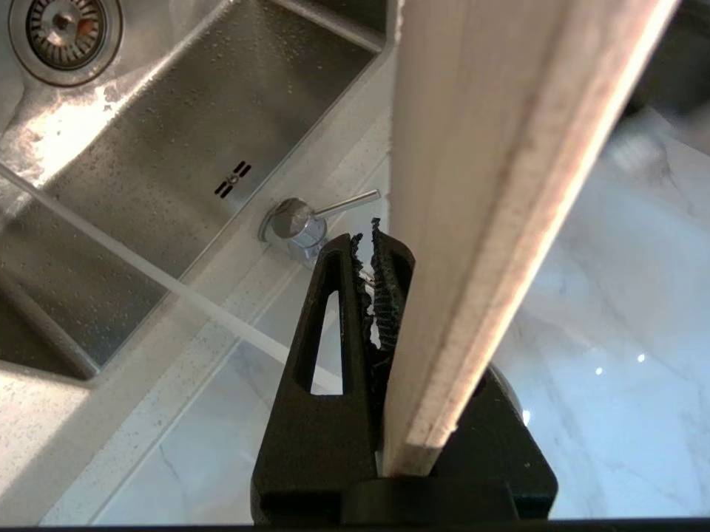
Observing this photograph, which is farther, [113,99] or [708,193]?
[708,193]

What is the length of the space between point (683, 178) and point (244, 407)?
641 millimetres

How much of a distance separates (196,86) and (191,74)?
2.1 centimetres

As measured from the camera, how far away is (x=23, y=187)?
41.9 centimetres

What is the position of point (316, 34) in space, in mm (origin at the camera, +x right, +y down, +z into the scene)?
(-51, -288, 586)

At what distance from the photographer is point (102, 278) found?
47.8 cm

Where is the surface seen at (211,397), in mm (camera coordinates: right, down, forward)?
(-170, 155, 546)

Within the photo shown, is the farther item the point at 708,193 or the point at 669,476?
the point at 708,193

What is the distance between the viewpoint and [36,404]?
0.37 metres

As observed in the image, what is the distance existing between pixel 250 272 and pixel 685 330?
1.749 feet

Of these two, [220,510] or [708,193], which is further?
[708,193]

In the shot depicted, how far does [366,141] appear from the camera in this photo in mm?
654

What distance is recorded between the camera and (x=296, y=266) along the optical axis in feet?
1.95

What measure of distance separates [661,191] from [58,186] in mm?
744

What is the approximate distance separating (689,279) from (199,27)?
2.250ft

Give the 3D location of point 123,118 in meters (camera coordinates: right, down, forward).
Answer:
(-0.269, -0.171, 0.529)

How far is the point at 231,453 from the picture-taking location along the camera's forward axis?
52.9 cm

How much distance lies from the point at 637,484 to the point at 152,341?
0.55 metres

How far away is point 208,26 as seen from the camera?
0.58 m

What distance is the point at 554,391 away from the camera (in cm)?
55.8

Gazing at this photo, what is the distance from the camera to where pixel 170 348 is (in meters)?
0.52
